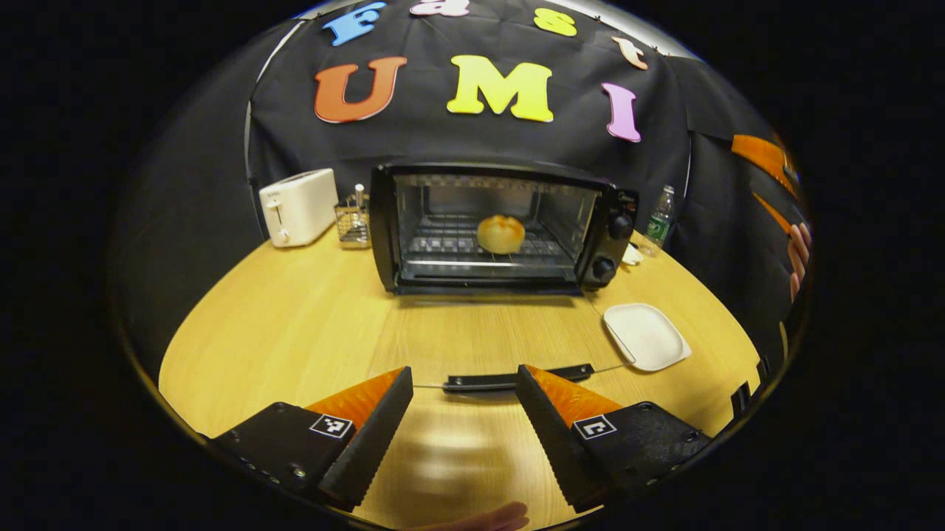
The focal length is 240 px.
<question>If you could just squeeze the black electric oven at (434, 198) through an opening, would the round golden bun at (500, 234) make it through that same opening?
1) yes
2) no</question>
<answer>1)</answer>
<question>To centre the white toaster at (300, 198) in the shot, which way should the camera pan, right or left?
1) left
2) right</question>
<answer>1)</answer>
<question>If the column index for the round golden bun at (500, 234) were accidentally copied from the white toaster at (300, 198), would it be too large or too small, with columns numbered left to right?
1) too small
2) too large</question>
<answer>1)</answer>
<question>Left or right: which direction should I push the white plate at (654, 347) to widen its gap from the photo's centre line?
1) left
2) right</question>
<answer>2)</answer>
